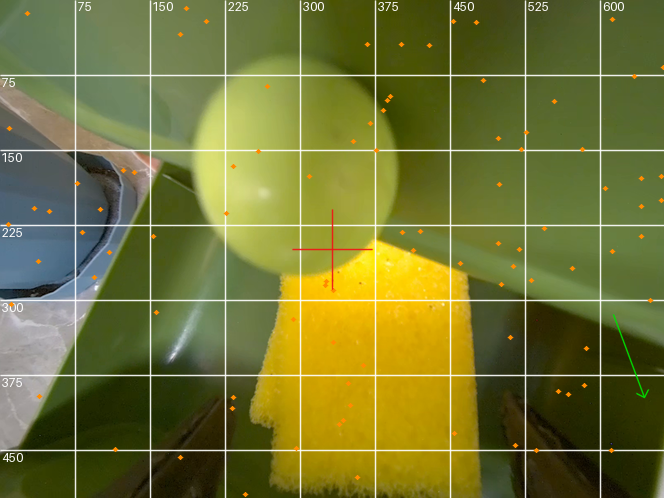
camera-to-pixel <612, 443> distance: 8.4 cm.
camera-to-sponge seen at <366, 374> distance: 9.4 cm.
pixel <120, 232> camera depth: 26.3 cm.
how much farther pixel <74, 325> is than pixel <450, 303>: 16.3 cm.
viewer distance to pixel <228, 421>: 10.0 cm.
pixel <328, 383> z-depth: 9.5 cm.
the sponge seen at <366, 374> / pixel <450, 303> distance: 3.7 cm.
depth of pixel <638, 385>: 8.3 cm.
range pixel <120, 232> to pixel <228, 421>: 22.9 cm.
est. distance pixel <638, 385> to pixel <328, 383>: 10.4 cm.
